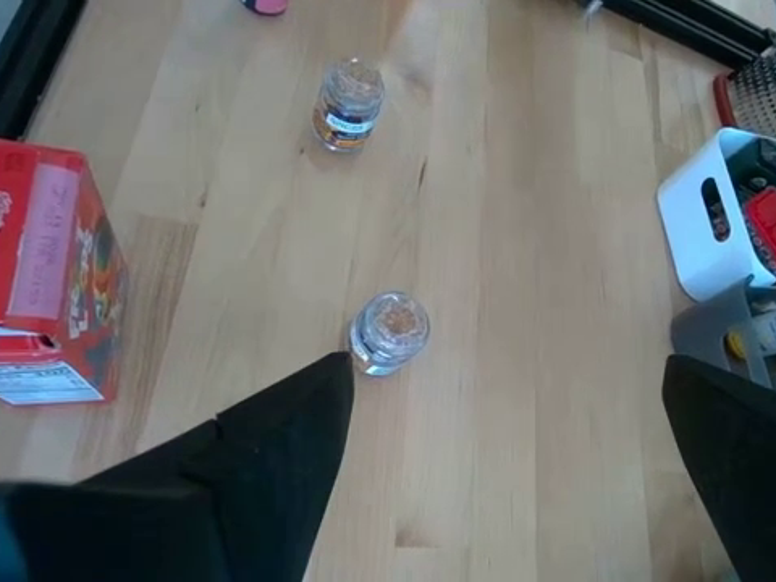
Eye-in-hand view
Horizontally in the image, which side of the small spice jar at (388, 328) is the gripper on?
Right.

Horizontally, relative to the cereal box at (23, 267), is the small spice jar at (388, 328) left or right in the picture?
Right.

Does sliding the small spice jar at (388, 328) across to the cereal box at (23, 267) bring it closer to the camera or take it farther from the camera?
Closer.

